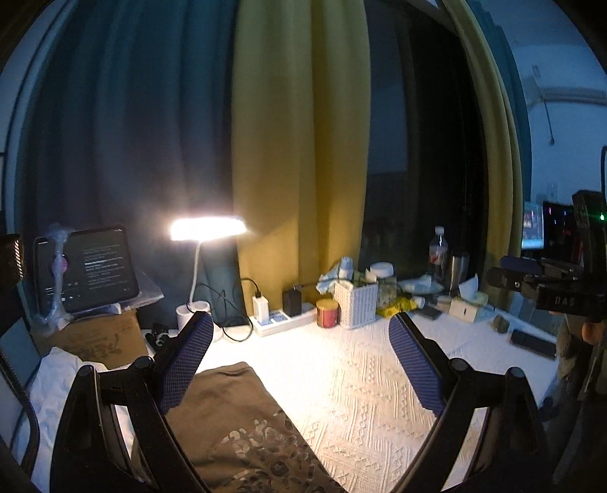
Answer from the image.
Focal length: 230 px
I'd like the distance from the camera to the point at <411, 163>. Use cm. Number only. 108.5
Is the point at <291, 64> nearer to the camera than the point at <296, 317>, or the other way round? point at <291, 64>
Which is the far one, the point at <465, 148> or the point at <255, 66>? point at <465, 148>
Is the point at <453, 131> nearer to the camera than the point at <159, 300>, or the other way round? point at <159, 300>
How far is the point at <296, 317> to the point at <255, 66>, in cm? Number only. 63.8
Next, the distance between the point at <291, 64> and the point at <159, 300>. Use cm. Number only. 63.8
